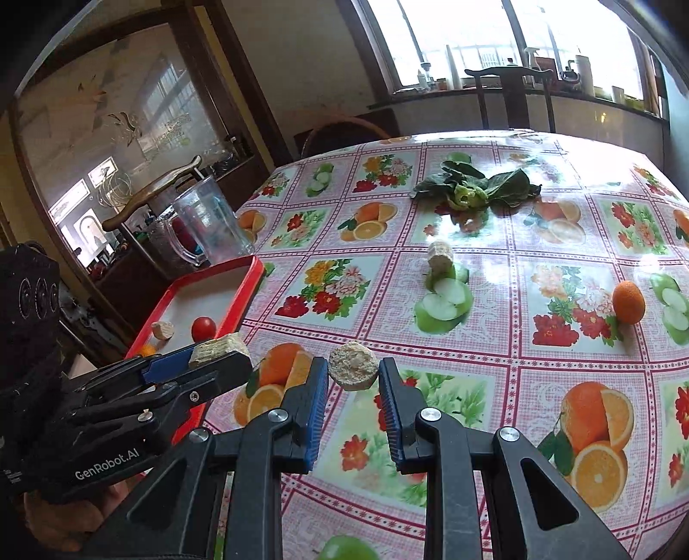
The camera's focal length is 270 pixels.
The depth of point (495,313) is nineteen centimetres.
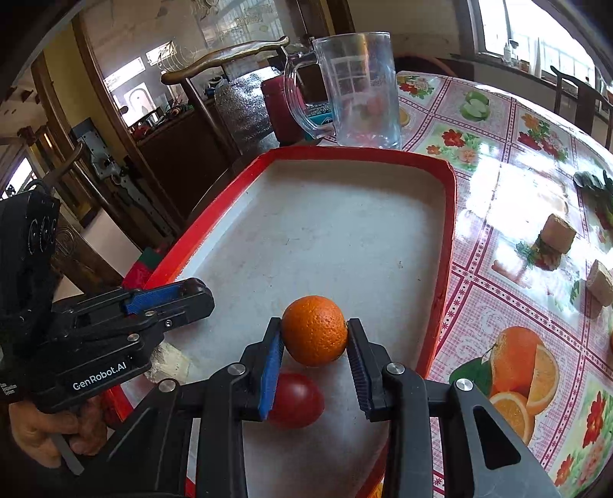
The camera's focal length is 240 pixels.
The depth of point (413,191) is nineteen centimetres.
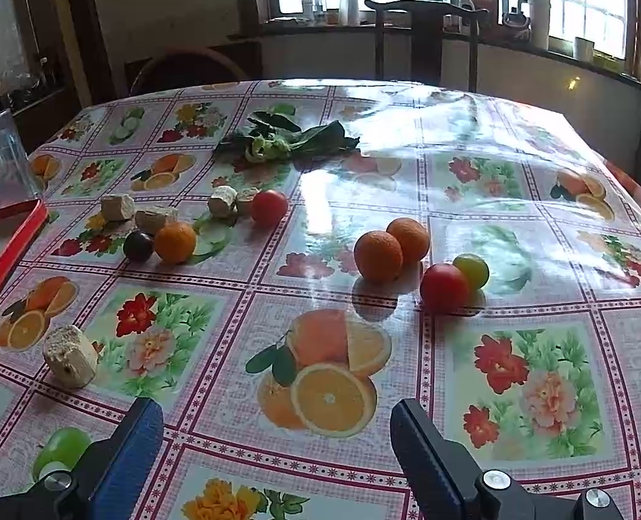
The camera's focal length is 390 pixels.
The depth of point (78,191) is forty-five centimetres.
